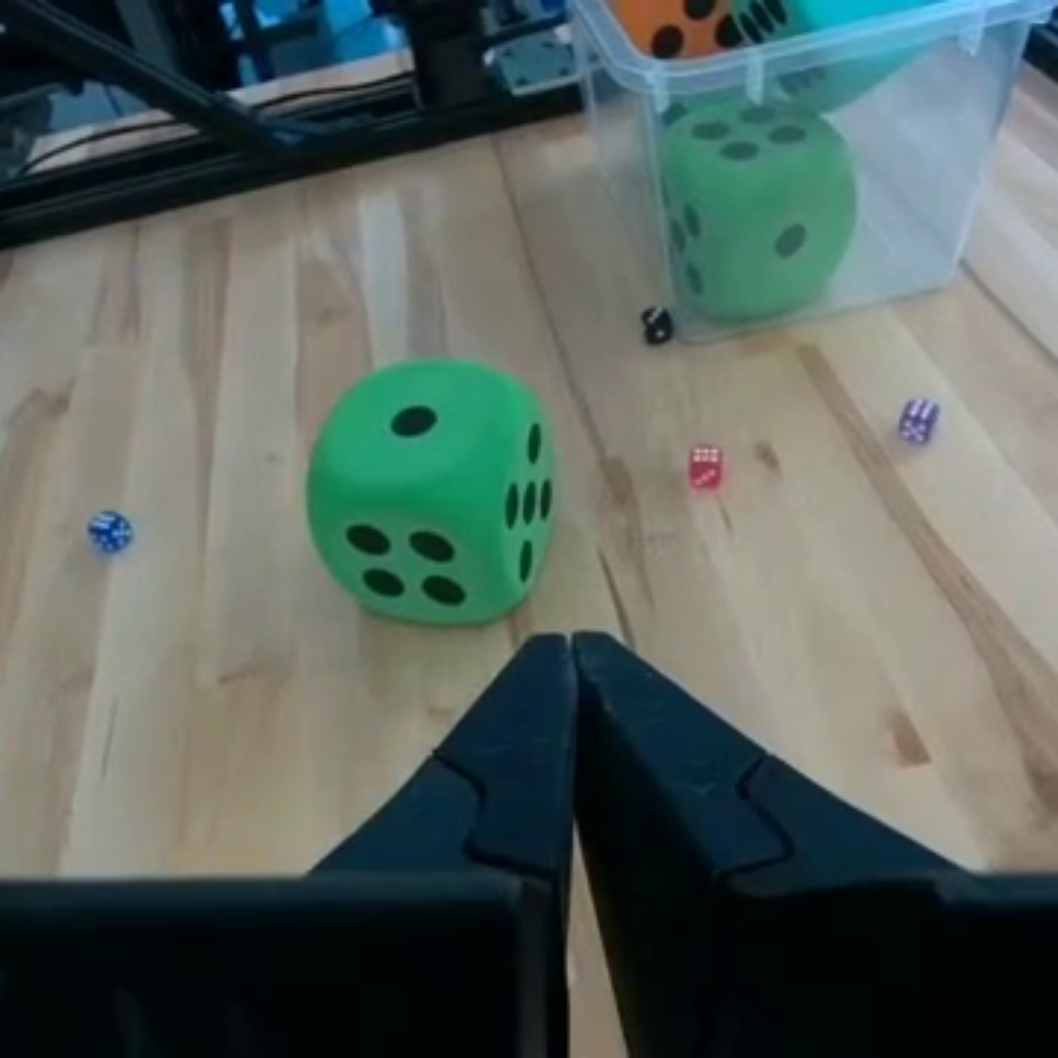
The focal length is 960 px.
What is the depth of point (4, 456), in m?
0.520
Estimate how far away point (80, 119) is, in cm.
78.5
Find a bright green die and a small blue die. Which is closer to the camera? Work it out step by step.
Bright green die: pixel (430, 456), depth: about 34.5 cm
Small blue die: pixel (110, 530), depth: about 45.4 cm
Depths: 34.5 < 45.4
Closer to the camera: bright green die
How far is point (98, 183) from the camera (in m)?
0.705
